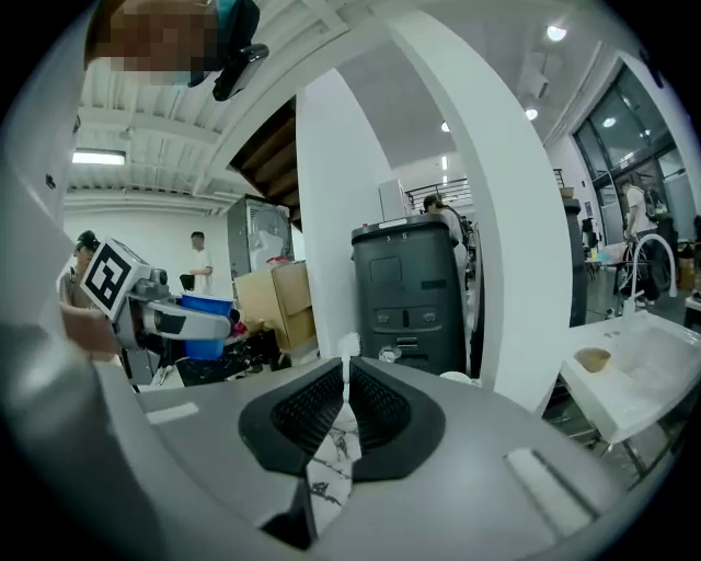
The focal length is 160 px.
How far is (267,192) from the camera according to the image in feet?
7.09

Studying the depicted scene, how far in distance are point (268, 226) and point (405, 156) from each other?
4974 mm

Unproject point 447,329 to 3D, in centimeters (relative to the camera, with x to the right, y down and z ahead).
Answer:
(47.8, 24.9, 71.5)

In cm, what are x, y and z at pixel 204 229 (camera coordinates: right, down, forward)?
(-271.7, -91.1, 243.3)

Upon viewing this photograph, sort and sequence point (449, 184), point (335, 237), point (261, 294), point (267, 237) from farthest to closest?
point (449, 184) > point (267, 237) > point (335, 237) > point (261, 294)

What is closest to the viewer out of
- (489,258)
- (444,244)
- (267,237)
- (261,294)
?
(489,258)

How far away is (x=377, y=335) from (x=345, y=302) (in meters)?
0.32

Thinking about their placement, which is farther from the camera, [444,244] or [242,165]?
[242,165]

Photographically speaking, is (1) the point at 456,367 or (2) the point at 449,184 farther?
(2) the point at 449,184

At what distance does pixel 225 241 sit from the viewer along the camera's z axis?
109.02 inches

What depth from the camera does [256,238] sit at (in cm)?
148.1

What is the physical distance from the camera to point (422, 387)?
0.06m

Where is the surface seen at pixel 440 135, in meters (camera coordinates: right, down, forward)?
(2.529, -3.950, 3.348)

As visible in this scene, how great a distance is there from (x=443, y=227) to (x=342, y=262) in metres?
0.64

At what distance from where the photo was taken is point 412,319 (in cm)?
76.6

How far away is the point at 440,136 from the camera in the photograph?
11.130 feet

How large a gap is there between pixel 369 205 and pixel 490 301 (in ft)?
4.72

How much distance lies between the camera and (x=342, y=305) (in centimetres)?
104.8

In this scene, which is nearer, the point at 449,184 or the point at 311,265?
the point at 311,265

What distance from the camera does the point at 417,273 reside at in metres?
0.74

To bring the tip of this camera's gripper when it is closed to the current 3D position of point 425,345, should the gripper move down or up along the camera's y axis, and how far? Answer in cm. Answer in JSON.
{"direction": "down", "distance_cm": 28.7}

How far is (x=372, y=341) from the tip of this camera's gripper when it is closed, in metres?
0.83

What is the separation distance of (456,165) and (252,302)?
602.1cm

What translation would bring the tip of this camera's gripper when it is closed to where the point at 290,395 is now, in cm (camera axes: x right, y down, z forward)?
(-1.8, -0.2, -4.6)

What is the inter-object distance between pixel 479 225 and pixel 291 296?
897 millimetres

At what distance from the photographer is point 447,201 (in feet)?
14.52

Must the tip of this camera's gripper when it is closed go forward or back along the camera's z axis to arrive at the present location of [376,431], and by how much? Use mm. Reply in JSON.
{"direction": "back", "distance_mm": 38}
